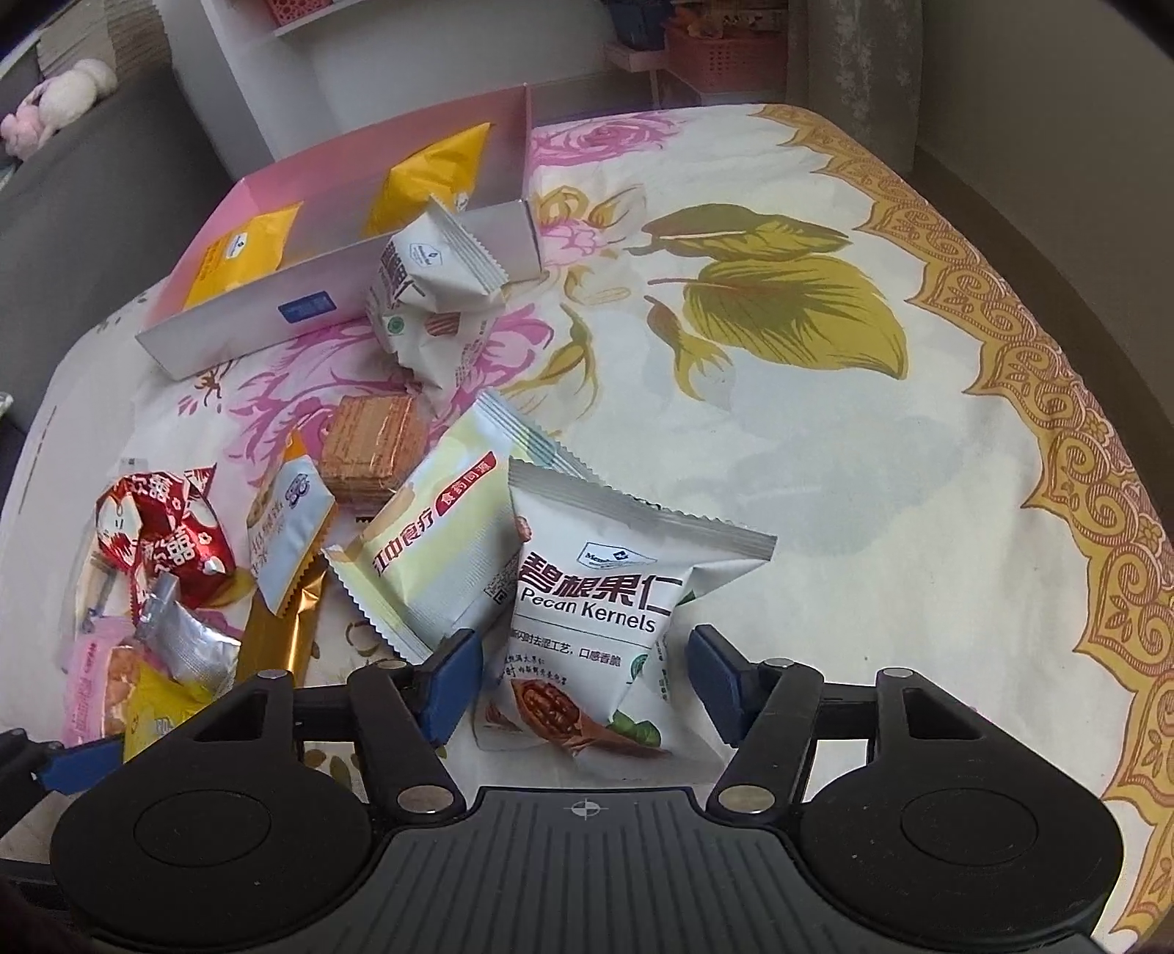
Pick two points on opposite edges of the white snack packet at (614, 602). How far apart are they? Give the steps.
Real size ≈ 6.2 cm
Edge pixels: (572, 753), (643, 502)
Apparent size = √((643 - 572)² + (753 - 502)²) = 261 px
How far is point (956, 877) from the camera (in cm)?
3.6
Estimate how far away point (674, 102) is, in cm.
86.4
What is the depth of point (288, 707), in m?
0.07
